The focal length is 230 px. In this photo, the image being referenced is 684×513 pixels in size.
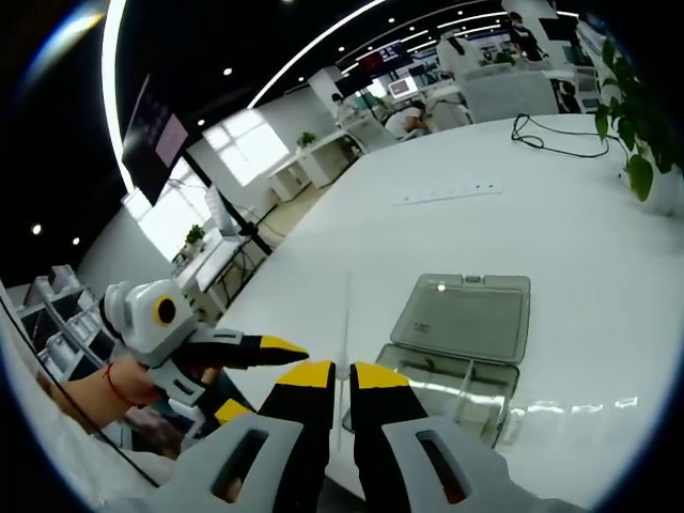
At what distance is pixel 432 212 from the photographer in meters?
0.468

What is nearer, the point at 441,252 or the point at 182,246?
the point at 441,252

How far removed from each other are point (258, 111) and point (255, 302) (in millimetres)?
5861

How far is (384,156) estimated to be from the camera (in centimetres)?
97.6

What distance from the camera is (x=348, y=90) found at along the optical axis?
2925mm

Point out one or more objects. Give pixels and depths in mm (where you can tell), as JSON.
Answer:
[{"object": "divider", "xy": [347, 314]}, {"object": "box", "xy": [486, 378], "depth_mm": 186}]

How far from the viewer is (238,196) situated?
4524 millimetres

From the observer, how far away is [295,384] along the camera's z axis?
3.12 inches

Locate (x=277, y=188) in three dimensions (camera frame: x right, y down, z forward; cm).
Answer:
(-144.4, -160.7, 466.9)

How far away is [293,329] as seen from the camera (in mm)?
440

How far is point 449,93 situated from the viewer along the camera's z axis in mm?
1784

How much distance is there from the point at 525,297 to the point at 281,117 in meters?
6.356

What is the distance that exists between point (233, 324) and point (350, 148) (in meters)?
4.325

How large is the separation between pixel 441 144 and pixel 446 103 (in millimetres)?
1729

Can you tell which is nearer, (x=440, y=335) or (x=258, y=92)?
(x=440, y=335)

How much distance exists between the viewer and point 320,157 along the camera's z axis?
12.135 feet

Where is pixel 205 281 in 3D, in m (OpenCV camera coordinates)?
(-0.510, 0.075, 0.730)

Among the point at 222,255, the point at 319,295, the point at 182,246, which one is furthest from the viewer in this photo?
the point at 182,246
